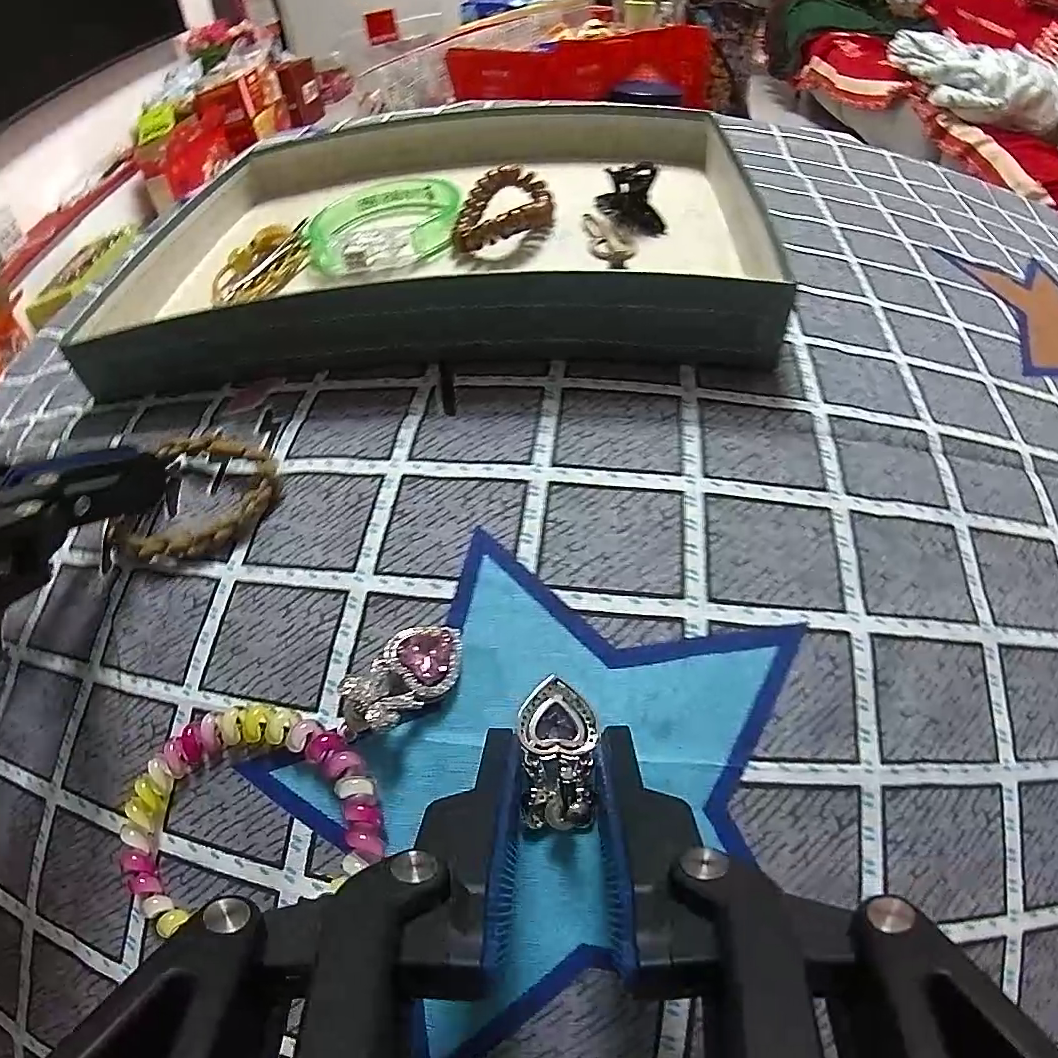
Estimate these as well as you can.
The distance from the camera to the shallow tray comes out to 17 cm.
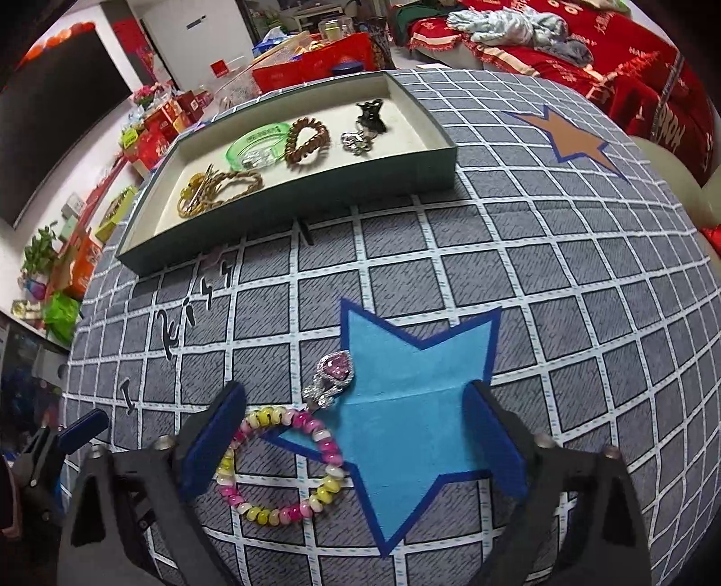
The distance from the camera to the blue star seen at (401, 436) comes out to 12 cm.
